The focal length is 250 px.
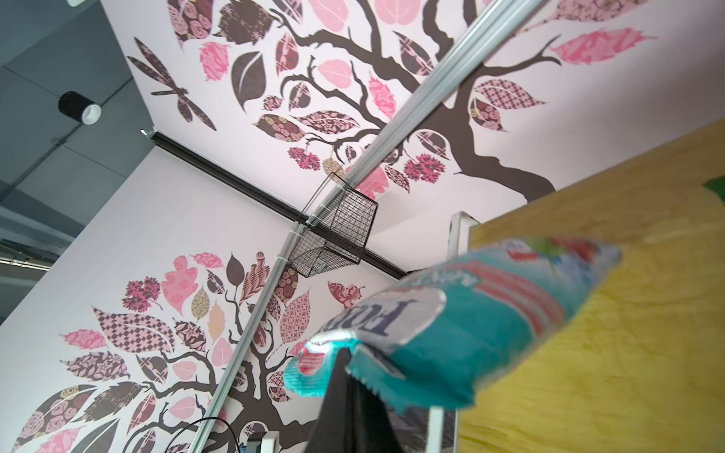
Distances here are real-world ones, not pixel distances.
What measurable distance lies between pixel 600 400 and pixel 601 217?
9.8 cm

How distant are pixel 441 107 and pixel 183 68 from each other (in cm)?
50.4

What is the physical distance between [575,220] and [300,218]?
2.549ft

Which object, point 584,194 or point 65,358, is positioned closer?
point 584,194

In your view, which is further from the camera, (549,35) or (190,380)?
(190,380)

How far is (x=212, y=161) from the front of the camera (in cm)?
80.8

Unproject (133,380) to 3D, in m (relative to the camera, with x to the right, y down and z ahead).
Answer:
(-0.540, 0.383, 0.629)

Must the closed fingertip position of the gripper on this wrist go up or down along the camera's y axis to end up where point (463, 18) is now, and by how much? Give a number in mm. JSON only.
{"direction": "up", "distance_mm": 262}

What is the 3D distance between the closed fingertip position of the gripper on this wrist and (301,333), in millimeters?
797

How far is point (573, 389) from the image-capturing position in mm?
135

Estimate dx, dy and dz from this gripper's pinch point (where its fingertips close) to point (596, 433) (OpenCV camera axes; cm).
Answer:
(11.7, 4.7, 2.6)

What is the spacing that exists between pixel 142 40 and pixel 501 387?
72.5cm

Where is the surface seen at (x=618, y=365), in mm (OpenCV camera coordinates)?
(130, 69, 125)

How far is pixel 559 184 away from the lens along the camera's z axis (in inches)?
17.11

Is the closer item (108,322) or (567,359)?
(567,359)

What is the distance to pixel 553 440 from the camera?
133mm

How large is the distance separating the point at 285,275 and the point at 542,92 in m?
0.767

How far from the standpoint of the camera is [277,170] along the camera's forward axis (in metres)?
0.711

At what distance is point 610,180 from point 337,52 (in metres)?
0.349

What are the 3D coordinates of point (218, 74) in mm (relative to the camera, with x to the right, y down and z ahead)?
(-258, -255, 492)

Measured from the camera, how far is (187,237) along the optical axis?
29.60 inches

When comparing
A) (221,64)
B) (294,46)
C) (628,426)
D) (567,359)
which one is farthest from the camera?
(221,64)

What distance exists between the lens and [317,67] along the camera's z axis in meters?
0.405

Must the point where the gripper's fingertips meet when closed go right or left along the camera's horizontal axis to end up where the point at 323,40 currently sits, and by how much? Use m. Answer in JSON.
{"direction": "left", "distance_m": 0.041}

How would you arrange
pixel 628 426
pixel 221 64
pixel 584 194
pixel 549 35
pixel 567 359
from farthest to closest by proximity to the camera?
pixel 221 64, pixel 549 35, pixel 584 194, pixel 567 359, pixel 628 426

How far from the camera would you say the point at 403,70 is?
36.5cm

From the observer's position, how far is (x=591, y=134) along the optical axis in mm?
353
